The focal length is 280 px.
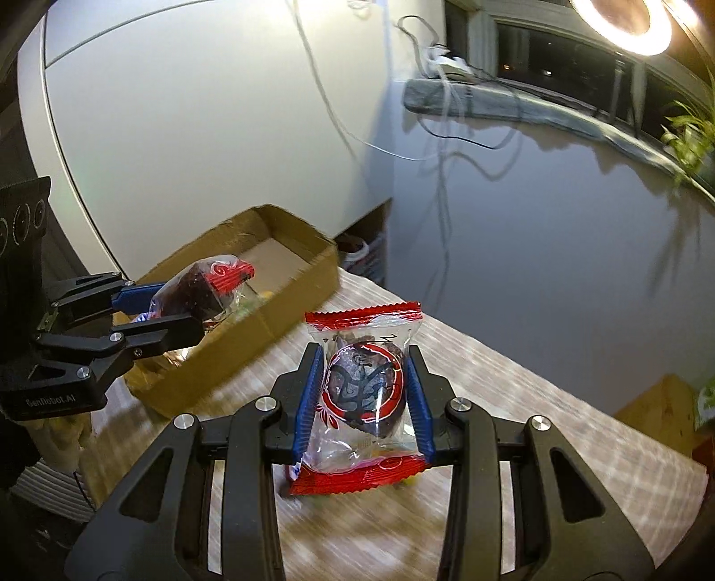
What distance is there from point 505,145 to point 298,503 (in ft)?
2.060

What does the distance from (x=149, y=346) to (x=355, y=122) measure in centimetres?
54.2

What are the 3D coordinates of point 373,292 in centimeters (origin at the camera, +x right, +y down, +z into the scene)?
(1.6, 1.3, 31.0)

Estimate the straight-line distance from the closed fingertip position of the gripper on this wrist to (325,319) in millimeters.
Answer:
25

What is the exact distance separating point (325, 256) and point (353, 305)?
65 millimetres

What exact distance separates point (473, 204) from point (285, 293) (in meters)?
0.501

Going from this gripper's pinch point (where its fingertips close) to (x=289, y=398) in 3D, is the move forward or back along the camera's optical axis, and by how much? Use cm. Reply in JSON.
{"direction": "back", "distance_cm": 4.6}

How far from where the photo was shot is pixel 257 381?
0.791 ft

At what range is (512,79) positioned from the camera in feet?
2.663

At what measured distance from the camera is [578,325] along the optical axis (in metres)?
0.517

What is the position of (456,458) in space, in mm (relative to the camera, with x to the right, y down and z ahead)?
(28, 51, 63)

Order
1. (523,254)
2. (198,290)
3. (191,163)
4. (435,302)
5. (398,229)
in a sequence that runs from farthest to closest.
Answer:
(435,302) → (398,229) → (523,254) → (191,163) → (198,290)

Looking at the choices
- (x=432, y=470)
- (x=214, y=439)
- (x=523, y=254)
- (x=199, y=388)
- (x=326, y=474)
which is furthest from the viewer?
(x=523, y=254)

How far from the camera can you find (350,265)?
744 mm

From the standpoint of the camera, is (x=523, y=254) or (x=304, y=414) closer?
(x=304, y=414)

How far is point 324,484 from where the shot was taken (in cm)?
8.2

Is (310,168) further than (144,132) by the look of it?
Yes

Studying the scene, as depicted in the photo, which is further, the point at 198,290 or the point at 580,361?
the point at 580,361

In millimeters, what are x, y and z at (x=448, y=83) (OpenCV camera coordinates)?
(182, -399, 429)

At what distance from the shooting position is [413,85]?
474 mm

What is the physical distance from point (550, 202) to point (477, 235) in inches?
8.12

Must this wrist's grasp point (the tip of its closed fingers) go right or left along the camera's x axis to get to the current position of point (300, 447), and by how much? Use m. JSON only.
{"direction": "left", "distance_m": 0.018}

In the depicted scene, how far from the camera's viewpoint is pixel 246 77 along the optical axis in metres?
0.292

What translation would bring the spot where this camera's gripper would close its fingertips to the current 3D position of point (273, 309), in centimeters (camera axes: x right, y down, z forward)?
(-8.0, -1.0, 11.7)

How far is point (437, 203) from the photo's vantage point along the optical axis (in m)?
0.643

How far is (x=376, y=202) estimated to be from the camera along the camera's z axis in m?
0.685

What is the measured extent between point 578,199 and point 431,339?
0.437 meters
